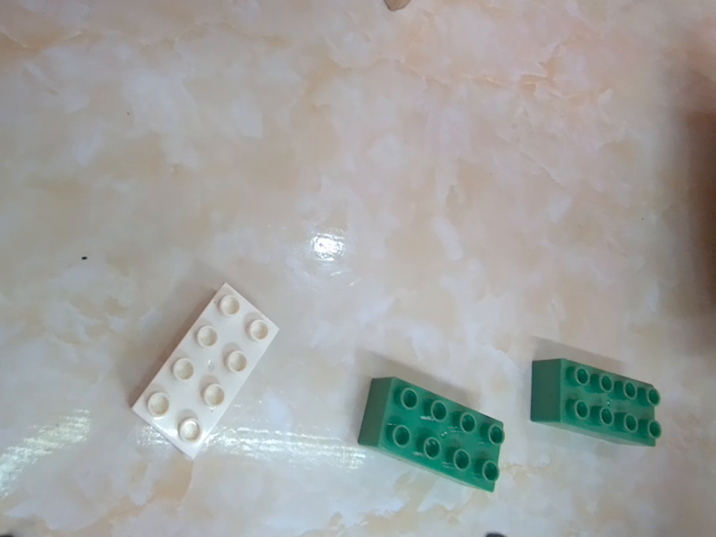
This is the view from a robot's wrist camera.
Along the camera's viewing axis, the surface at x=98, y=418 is 7 in out.
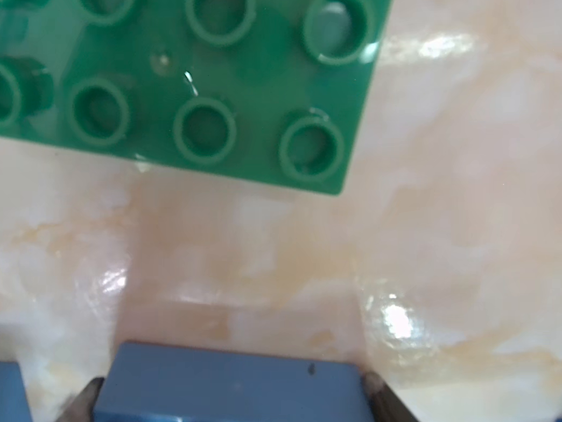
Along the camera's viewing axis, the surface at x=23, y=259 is 3 in out.
